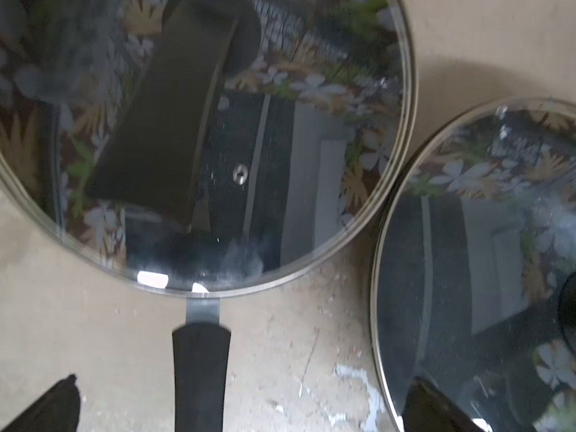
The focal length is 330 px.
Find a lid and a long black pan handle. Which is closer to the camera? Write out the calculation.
Lid: pixel (187, 72), depth ~ 14.8 cm
Long black pan handle: pixel (200, 341), depth ~ 20.8 cm
Compare the depths: 14.8 < 20.8
Answer: lid
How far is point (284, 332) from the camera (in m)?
0.30
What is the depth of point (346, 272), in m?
0.32
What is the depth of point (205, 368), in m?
0.20
